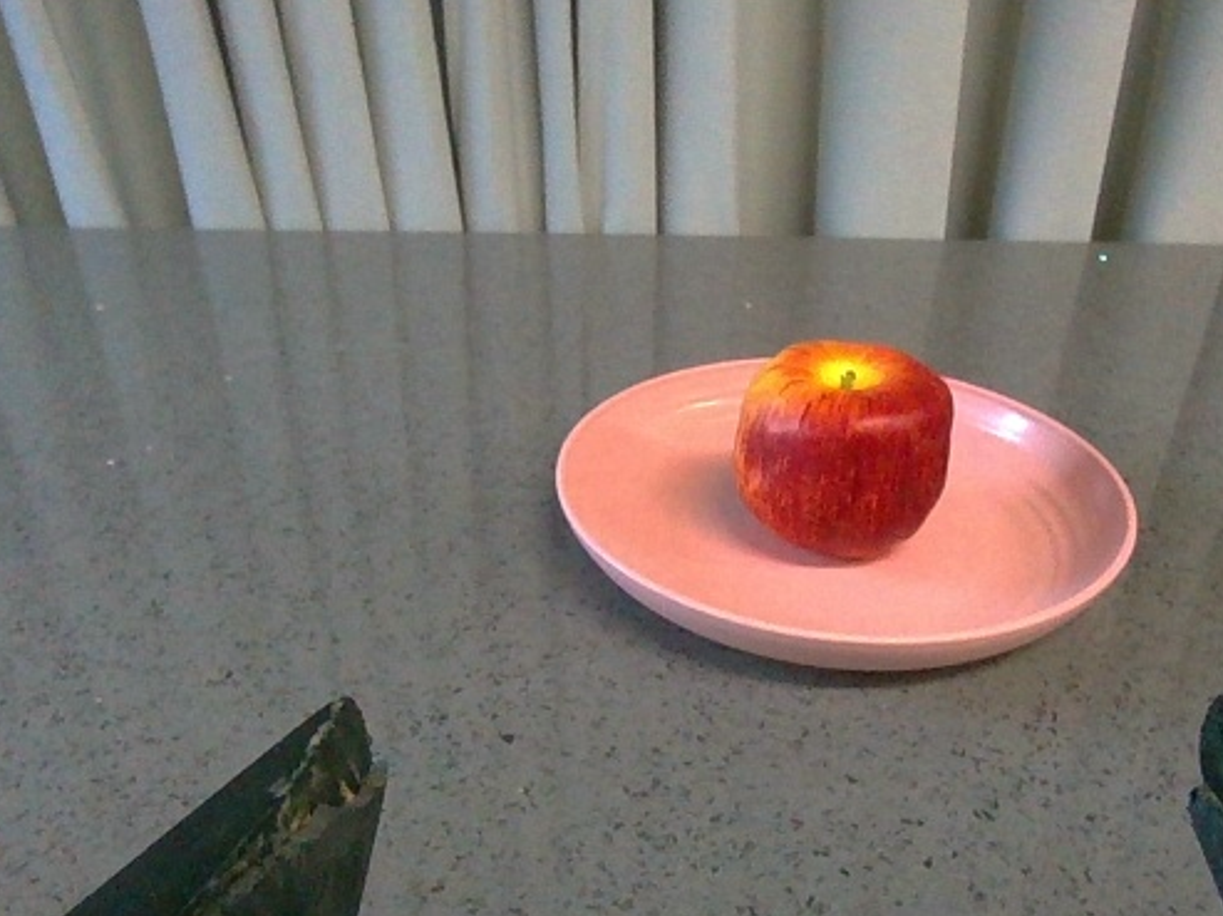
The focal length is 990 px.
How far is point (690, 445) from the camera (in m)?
0.399
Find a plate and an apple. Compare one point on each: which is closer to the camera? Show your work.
Plate: pixel (1030, 532), depth ~ 34.9 cm
Apple: pixel (842, 438), depth ~ 29.7 cm
Depths: 29.7 < 34.9
Answer: apple
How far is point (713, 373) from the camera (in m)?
0.420
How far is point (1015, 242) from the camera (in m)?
0.726
